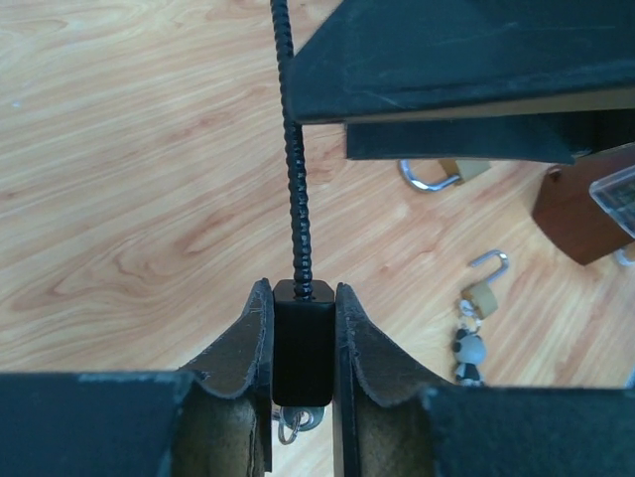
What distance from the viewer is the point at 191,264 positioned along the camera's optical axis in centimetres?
30.2

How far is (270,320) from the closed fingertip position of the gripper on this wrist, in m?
0.043

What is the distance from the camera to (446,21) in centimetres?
7.6

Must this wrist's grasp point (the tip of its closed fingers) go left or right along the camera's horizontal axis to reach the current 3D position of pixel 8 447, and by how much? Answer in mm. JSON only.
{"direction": "left", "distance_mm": 20}

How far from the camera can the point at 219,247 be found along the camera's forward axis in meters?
0.315

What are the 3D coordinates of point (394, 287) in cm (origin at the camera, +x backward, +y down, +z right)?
(-37.3, 4.3, 6.7)

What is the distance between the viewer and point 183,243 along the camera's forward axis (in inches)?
11.98

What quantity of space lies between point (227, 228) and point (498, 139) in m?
0.228

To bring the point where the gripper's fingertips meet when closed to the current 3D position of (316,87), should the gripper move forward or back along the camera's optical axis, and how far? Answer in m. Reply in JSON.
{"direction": "back", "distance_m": 0.066}

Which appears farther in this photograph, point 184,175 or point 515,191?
point 515,191

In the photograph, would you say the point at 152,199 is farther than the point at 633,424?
Yes

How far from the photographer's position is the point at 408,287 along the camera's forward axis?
14.95 inches

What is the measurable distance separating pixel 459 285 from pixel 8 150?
0.375 meters

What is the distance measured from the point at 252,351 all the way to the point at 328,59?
0.060m

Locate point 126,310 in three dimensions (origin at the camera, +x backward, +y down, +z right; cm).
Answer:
(-27.3, 4.6, -12.3)

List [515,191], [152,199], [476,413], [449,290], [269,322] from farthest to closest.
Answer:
[515,191], [449,290], [152,199], [269,322], [476,413]

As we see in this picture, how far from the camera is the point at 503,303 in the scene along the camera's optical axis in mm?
425

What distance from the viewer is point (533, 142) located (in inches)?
5.25

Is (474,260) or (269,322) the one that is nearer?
(269,322)

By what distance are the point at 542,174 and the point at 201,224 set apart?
0.427 meters

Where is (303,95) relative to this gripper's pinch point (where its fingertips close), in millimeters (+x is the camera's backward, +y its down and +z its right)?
(66, -47, 0)

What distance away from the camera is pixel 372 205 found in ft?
1.293

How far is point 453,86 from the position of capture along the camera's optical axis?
7.6cm

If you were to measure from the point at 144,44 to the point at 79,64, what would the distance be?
5.4 centimetres

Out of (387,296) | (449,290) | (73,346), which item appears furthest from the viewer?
(449,290)

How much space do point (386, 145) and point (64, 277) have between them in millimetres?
226

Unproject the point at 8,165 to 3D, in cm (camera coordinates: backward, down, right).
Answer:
(-27.1, -4.7, -19.8)
